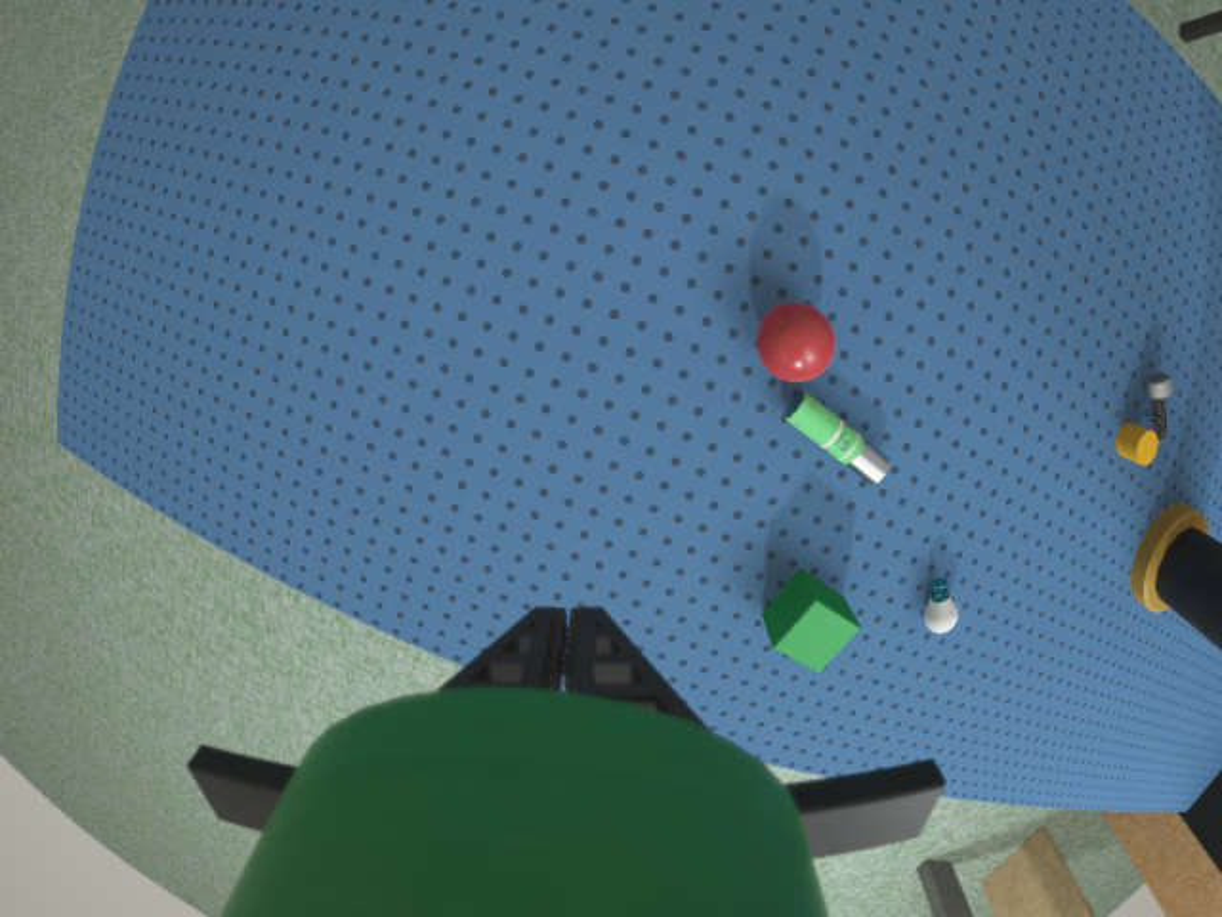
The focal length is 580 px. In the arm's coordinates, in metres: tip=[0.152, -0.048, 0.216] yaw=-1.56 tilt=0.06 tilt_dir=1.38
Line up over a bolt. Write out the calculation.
Bolt: pixel (1158, 390)
Spot straight below the gripper: (614, 414)
Offset right in the picture ≈ 0.366 m
Offset up in the picture ≈ 0.028 m
Picture right, in the arm's axes = (cos(yaw), sin(yaw)) = (cos(-1.56), sin(-1.56)) = (0.011, -1.000)
Picture up, in the arm's axes = (-sin(yaw), cos(yaw)) = (1.000, 0.011)
Move = offset right × picture right + offset up × picture up = 0.366 × (0.011, -1.000) + 0.028 × (1.000, 0.011) = (0.032, -0.366) m
Goal = tip + move = (0.152, -0.048) + (0.032, -0.366) = (0.184, -0.414) m
Length of the move = √(0.032² + (-0.366)²) = 0.367 m
Lined up before moving (within 0.02 m)? 0.367 ≥ 0.02, so no
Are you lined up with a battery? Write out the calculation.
Battery: pixel (837, 438)
Spot straight below the gripper: (614, 414)
Offset right in the picture ≈ 0.118 m
Offset up in the picture ≈ -0.008 m
Picture right, in the arm's axes = (cos(yaw), sin(yaw)) = (cos(-1.56), sin(-1.56)) = (0.011, -1.000)
Picture up, in the arm's axes = (-sin(yaw), cos(yaw)) = (1.000, 0.011)
Move = offset right × picture right + offset up × picture up = 0.118 × (0.011, -1.000) + (-0.008) × (1.000, 0.011) = (-0.007, -0.118) m
Goal = tip + move = (0.152, -0.048) + (-0.007, -0.118) = (0.145, -0.166) m
Length of the move = √((-0.007)² + (-0.118)²) = 0.118 m
Lined up (within 0.02 m)? 0.118 ≥ 0.02, so no
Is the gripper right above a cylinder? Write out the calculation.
Cylinder: pixel (1137, 444)
Spot straight below the gripper: (614, 414)
Offset right in the picture ≈ 0.348 m
Offset up in the picture ≈ -0.009 m
Picture right, in the arm's axes = (cos(yaw), sin(yaw)) = (cos(-1.56), sin(-1.56)) = (0.011, -1.000)
Picture up, in the arm's axes = (-sin(yaw), cos(yaw)) = (1.000, 0.011)
Move = offset right × picture right + offset up × picture up = 0.348 × (0.011, -1.000) + (-0.009) × (1.000, 0.011) = (-0.005, -0.348) m
Goal = tip + move = (0.152, -0.048) + (-0.005, -0.348) = (0.147, -0.396) m
Length of the move = √((-0.005)² + (-0.348)²) = 0.348 m
Lined up (within 0.02 m)? 0.348 ≥ 0.02, so no
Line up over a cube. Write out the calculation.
Cube: pixel (810, 621)
Spot straight below the gripper: (614, 414)
Offset right in the picture ≈ 0.109 m
Offset up in the picture ≈ -0.108 m
Picture right, in the arm's axes = (cos(yaw), sin(yaw)) = (cos(-1.56), sin(-1.56)) = (0.011, -1.000)
Picture up, in the arm's axes = (-sin(yaw), cos(yaw)) = (1.000, 0.011)
Move = offset right × picture right + offset up × picture up = 0.109 × (0.011, -1.000) + (-0.108) × (1.000, 0.011) = (-0.107, -0.110) m
Goal = tip + move = (0.152, -0.048) + (-0.107, -0.110) = (0.045, -0.158) m
Length of the move = √((-0.107)² + (-0.110)²) = 0.153 m
Lined up before moving (within 0.02 m)? 0.153 ≥ 0.02, so no
